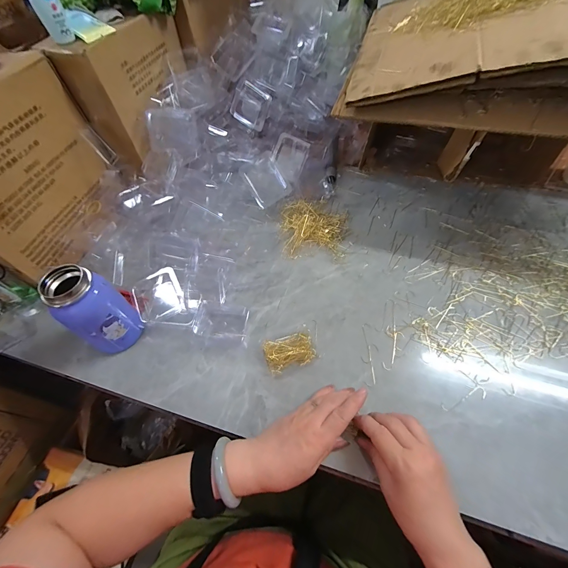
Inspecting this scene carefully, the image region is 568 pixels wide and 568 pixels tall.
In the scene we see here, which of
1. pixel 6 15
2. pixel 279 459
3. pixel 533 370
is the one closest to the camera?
pixel 279 459

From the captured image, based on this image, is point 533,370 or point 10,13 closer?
point 533,370

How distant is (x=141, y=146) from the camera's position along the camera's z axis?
584 millimetres

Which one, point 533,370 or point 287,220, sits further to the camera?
point 287,220

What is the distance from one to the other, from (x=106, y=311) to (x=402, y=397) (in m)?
0.407

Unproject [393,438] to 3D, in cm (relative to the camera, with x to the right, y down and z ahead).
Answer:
(11.7, 16.5, 30.8)

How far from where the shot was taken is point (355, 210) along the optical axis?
0.596 meters

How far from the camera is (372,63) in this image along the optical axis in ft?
1.563

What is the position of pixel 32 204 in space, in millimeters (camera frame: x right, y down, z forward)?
(-410, -129, 471)

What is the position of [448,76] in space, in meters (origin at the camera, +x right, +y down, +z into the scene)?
(0.220, -0.277, 0.384)

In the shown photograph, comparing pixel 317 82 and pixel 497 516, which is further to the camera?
pixel 317 82

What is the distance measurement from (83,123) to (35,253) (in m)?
0.250

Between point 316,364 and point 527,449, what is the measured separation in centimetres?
26.5

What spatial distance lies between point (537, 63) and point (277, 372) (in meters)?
0.501

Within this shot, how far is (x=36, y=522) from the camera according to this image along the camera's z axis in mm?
262

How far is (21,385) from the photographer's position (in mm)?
582

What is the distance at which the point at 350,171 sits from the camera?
67.5 centimetres

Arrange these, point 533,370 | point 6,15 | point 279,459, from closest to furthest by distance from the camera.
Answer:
point 279,459
point 533,370
point 6,15

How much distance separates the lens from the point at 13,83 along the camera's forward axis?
42.5 centimetres

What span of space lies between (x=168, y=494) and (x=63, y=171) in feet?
1.774

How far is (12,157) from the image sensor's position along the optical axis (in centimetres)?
43.4

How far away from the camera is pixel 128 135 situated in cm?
55.0

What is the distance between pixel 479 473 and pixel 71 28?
864 millimetres
